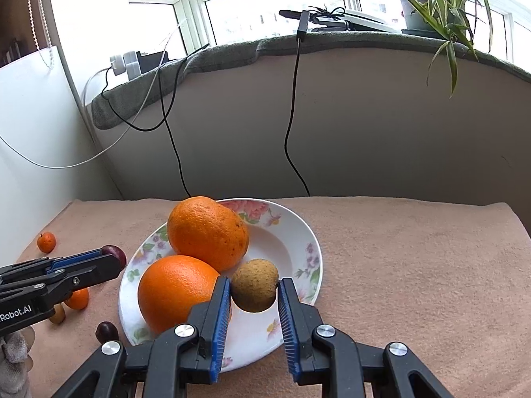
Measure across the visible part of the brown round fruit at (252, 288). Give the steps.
True span ≈ 2.7 cm
Edges: (249, 312), (257, 258)
Span in the image = √((257 − 249)² + (312 − 258)²) = 55 px
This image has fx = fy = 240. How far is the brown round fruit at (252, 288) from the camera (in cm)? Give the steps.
Depth = focal length × true span ÷ span in the image = 240 × 2.7 ÷ 55 = 11.8 cm
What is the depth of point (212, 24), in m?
0.871
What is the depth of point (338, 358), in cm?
6.3
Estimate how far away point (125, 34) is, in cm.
50.4
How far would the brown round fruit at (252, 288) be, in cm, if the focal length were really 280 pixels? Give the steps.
Depth = focal length × true span ÷ span in the image = 280 × 2.7 ÷ 55 = 13.7 cm
